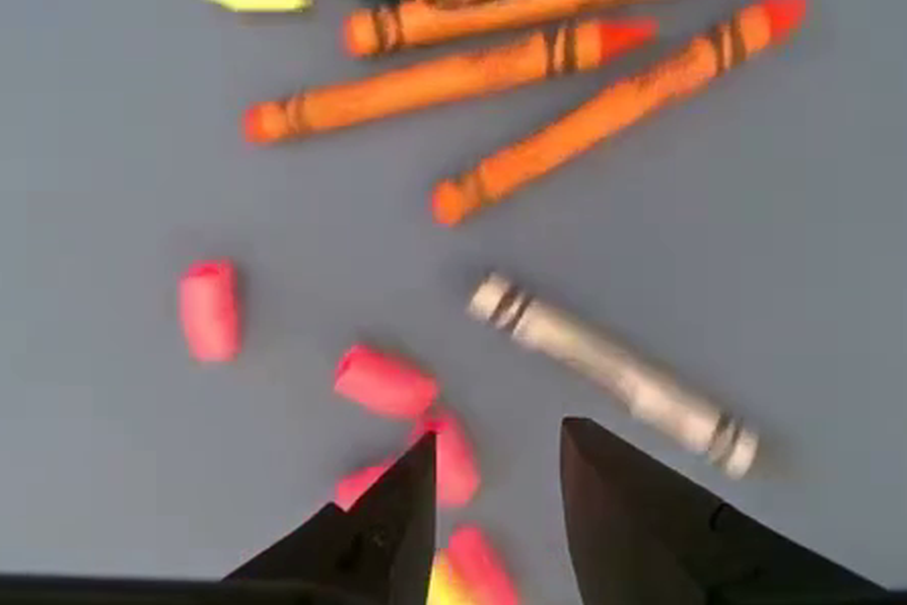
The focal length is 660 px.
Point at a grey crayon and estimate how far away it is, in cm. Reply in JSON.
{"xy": [544, 329], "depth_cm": 16.2}
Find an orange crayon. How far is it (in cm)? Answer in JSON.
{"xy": [765, 21], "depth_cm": 13.7}
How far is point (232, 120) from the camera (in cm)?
16.1
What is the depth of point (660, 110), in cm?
14.9
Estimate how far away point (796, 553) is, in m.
0.063
